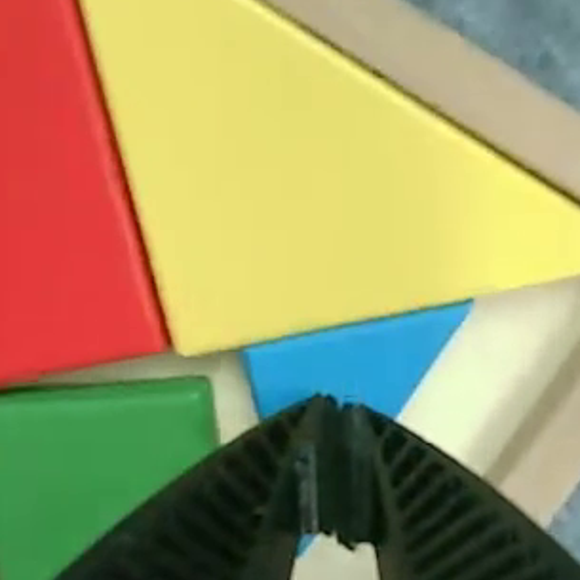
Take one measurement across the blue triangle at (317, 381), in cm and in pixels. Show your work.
Physical span: about 2.8 cm
Edge pixels: (252, 395), (436, 357)
Apparent span = sqrt((436 - 252)^2 + (395 - 357)^2) = 188 px
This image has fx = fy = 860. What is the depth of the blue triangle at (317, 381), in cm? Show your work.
Distance = focal length * physical span / apparent span = 860 * 2.8 / 188 = 12.8 cm
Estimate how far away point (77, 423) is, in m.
0.13
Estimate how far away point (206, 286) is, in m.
0.12
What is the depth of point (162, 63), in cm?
11.9
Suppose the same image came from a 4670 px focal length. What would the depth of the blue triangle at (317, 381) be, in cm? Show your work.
Distance = focal length * physical span / apparent span = 4670 * 2.8 / 188 = 69.6 cm
